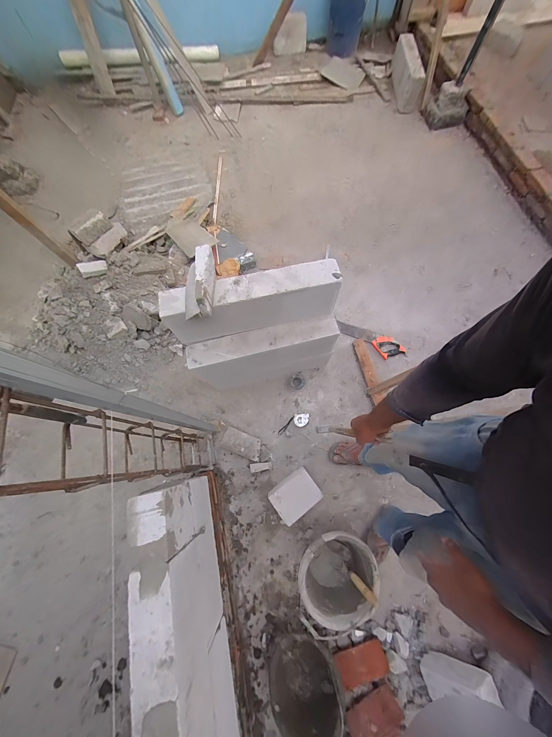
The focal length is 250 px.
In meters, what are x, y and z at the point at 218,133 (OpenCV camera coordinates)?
(-0.477, -1.948, 2.075)

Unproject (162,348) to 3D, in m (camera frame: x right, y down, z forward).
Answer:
(-0.632, -0.112, 1.400)

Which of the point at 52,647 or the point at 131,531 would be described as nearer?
the point at 131,531

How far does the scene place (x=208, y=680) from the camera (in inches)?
29.22

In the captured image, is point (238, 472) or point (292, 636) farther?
point (238, 472)

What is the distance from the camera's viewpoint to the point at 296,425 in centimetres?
123.8

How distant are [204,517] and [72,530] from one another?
0.781 m

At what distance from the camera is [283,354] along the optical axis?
1.024m

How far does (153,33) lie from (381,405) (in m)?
2.757

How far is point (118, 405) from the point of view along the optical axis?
491mm

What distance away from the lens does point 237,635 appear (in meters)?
0.974

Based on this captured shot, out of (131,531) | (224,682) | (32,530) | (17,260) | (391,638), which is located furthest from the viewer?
(17,260)

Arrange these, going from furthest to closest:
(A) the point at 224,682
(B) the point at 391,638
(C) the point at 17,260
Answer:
(C) the point at 17,260, (B) the point at 391,638, (A) the point at 224,682

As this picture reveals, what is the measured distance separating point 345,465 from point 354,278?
3.529ft

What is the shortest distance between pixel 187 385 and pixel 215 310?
0.648 meters

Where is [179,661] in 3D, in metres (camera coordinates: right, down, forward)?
(-0.216, 0.653, 0.560)

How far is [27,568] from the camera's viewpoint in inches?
43.50

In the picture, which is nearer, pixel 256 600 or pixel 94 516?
pixel 256 600

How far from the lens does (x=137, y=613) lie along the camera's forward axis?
570mm

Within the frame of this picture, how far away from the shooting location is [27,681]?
98.7cm

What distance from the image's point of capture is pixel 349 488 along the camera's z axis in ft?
3.872

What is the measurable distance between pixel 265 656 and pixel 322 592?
1.093 feet

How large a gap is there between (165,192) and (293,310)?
5.412 ft
